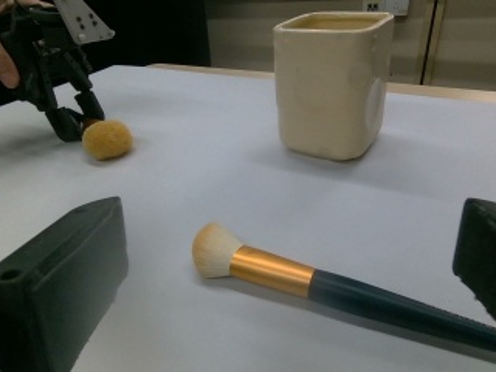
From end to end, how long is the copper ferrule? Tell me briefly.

I'd guess 0.044 m.

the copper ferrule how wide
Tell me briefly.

I'd say 0.017 m.

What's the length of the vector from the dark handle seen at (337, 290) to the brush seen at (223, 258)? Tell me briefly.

roughly 0.065 m

